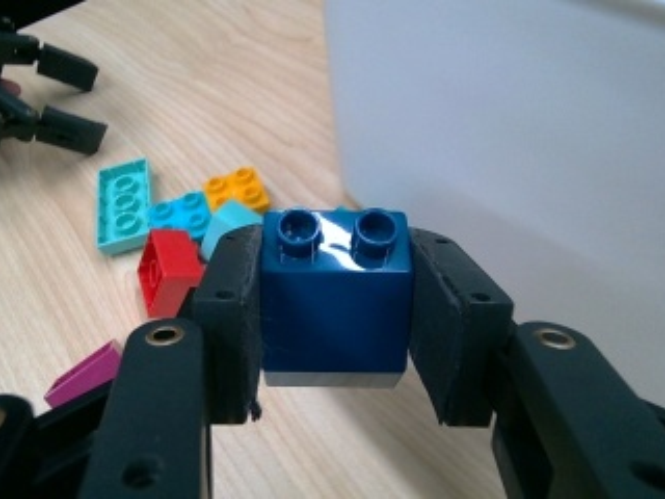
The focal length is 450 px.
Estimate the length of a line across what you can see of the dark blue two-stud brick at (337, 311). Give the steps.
Actual size ~ 4.2 cm
Edges: (337, 208), (337, 385)
Apparent size = 385 - 208 = 177 px
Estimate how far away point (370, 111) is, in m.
0.180
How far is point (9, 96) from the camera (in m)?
0.272
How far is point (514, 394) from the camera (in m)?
0.070
